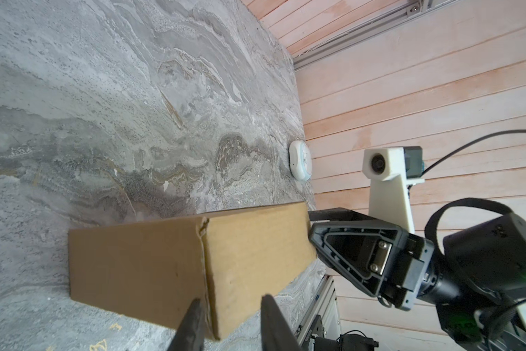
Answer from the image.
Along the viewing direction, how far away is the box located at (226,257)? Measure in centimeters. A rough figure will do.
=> 11 cm
